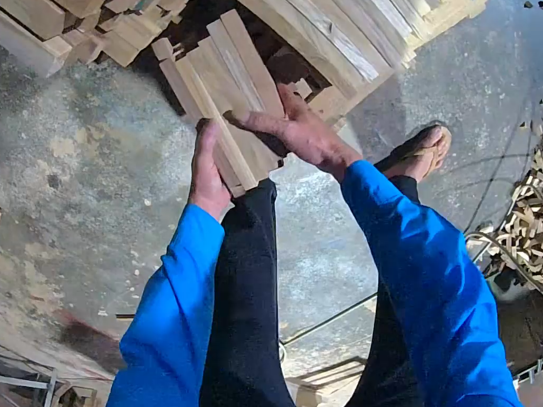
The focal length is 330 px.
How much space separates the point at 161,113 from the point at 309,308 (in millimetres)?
1007

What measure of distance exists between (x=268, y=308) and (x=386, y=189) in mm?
357

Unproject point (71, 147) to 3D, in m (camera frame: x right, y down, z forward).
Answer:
(-0.581, -0.177, 0.816)

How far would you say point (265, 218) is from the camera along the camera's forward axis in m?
0.726

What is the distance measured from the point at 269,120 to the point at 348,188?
130mm

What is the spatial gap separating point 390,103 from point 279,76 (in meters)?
0.390

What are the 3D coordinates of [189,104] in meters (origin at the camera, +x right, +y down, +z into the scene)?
(-0.109, -0.136, 0.417)

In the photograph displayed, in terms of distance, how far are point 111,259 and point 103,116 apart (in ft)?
2.074

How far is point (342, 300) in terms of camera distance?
129.1 cm

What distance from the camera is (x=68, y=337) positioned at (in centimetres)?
169.4

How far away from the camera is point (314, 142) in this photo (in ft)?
1.312

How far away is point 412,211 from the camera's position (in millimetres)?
343

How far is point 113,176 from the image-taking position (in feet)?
2.927

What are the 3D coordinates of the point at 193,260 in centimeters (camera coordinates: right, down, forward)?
(-10.4, 7.7, 42.4)

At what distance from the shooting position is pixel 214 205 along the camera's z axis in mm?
480

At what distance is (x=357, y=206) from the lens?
39.2 centimetres

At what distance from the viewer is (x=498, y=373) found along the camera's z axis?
208mm

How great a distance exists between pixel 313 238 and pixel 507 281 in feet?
3.155
